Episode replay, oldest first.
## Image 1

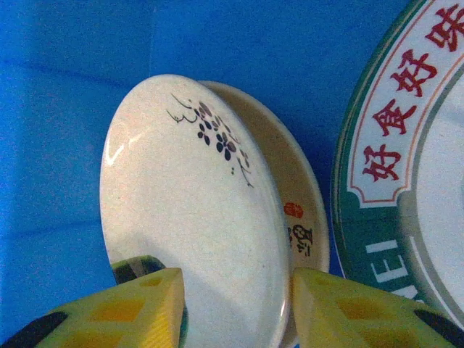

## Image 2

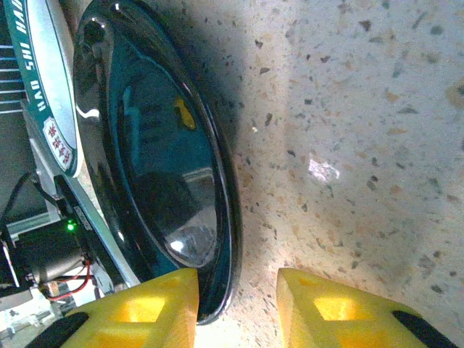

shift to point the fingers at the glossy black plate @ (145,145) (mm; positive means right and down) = -44, -25
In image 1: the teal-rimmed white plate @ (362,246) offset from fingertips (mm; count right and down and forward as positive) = +46, -4, +13
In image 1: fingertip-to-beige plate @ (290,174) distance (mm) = 52
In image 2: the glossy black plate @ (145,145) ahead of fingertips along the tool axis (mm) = 62
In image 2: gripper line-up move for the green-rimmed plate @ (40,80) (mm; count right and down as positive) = -195, -34
